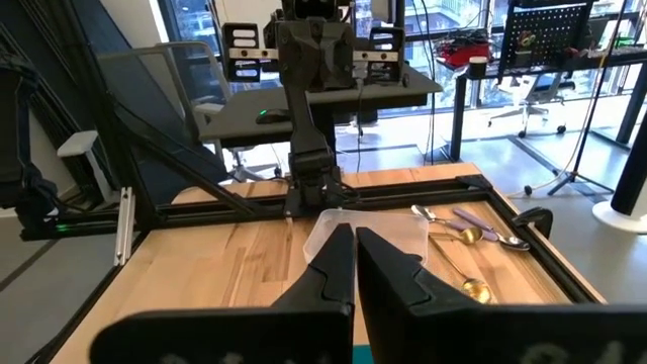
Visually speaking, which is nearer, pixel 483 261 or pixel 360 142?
pixel 483 261

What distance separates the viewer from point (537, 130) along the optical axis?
120.80 inches

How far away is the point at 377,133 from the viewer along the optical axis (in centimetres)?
333.6

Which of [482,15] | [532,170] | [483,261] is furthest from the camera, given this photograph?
[482,15]

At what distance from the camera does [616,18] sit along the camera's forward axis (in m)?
2.17

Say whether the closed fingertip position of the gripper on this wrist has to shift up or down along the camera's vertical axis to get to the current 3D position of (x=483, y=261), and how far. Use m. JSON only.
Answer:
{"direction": "down", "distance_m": 0.112}

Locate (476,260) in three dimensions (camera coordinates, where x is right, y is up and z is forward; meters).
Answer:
(0.243, -0.130, 0.540)

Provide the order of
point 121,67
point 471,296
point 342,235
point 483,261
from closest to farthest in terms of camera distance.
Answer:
1. point 342,235
2. point 471,296
3. point 483,261
4. point 121,67

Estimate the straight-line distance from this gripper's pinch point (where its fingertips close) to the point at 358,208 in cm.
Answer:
59.5

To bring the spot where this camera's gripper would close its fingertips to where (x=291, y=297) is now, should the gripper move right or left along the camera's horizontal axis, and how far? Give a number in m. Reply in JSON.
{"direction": "left", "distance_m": 0.018}

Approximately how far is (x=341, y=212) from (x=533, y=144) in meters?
2.88

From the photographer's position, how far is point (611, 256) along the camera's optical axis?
5.473ft

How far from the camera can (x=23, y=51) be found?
2156 mm

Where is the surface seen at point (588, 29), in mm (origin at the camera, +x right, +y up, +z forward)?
(1566, 918, 1963)

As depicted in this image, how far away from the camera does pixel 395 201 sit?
2.290 ft

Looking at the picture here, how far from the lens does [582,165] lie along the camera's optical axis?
2.50 meters

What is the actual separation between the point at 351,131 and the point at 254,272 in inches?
112.68

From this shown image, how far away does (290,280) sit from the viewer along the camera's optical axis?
21.29 inches

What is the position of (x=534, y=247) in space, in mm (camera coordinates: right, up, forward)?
(339, -108, 540)

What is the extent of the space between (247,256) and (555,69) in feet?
7.47

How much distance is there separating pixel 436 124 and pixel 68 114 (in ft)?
10.09

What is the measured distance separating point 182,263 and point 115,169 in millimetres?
229

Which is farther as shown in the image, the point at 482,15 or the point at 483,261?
the point at 482,15

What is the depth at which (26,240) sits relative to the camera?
0.71 metres

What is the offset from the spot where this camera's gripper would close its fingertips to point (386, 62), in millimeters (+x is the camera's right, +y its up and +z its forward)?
(52, 149, 248)

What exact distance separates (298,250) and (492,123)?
3.23m

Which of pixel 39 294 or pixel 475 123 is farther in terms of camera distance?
pixel 475 123
